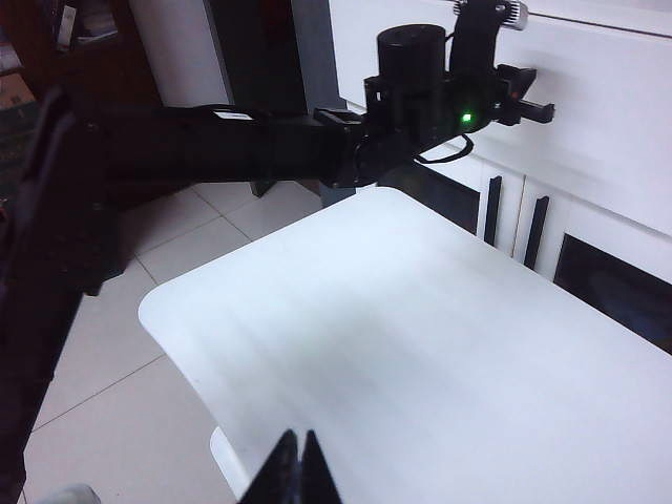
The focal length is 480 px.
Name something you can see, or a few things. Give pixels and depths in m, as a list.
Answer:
- large plain white worktop (420, 336): 0.593 m

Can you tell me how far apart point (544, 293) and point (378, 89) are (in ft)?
1.204

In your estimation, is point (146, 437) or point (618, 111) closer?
point (618, 111)

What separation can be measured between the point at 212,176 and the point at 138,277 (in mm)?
1845

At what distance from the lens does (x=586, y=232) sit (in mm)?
623

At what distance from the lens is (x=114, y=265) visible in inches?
82.99

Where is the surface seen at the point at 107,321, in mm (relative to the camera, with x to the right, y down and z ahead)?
(-896, 273, 1834)

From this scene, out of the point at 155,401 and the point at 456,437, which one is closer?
the point at 456,437

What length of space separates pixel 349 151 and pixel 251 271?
0.351 m

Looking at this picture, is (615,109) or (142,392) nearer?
(615,109)

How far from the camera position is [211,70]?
95.57 inches

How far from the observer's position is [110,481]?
1.336 meters

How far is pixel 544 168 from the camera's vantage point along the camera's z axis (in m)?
0.627

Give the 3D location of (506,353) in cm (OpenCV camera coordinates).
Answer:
(19.3, 12.1, 56.2)

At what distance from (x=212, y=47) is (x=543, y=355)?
2.308m

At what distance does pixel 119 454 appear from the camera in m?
1.401

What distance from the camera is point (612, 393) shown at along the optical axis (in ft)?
1.676

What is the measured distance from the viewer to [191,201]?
2474 mm
